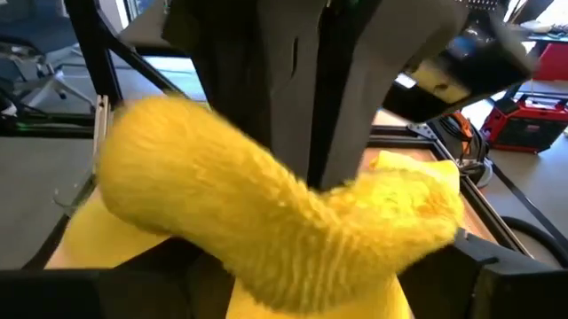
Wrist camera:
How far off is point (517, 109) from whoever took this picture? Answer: Around 7.2 feet
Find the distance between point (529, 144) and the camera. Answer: Around 7.6 feet
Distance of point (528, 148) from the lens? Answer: Around 7.7 feet
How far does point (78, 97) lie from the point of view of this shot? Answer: Around 7.6 feet
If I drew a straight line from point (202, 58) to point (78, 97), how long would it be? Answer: Around 9.4 feet
